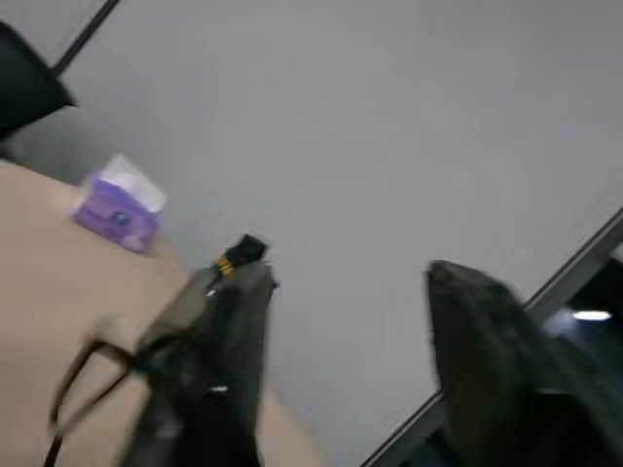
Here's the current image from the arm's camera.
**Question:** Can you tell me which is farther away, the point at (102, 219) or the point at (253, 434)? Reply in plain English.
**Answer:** The point at (102, 219), it's more distant.

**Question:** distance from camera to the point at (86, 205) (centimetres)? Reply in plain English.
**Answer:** It's about 59.4 cm away.

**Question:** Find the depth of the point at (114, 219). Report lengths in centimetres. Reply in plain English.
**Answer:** 63.0 cm.

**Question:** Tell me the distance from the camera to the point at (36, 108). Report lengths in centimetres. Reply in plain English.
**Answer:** 84.6 cm or so.

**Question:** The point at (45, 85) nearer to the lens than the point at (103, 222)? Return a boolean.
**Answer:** False

